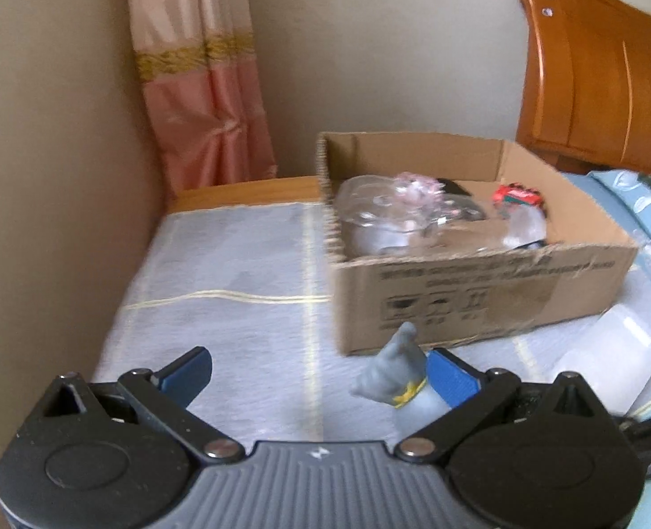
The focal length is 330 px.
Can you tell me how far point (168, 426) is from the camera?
0.065 metres

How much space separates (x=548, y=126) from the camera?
2.141 feet

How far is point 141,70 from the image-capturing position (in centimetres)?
47.3

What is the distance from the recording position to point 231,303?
0.819ft

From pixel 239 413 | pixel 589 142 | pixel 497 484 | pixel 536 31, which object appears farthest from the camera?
pixel 589 142

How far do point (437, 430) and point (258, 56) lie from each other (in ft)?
3.088

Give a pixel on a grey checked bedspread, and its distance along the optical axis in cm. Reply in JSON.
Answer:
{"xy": [234, 275], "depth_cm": 27.4}

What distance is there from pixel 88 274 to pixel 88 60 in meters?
0.357

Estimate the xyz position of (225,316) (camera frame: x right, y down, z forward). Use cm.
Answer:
(-7.5, 3.9, 23.9)

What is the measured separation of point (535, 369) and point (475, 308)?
7.4 cm

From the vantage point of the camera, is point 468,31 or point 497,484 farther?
point 468,31

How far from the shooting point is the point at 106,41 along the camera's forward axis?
385 mm

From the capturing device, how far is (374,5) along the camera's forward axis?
0.667 m

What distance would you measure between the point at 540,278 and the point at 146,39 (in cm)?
66.0

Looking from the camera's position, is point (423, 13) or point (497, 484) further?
point (423, 13)

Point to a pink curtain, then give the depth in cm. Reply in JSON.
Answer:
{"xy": [203, 83], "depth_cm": 50.9}

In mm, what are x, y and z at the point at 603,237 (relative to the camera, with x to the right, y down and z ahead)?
(249, -25, 219)

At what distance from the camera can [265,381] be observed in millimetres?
200

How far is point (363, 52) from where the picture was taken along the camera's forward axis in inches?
29.76

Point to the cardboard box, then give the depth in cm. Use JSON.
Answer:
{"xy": [480, 284], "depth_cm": 18.1}
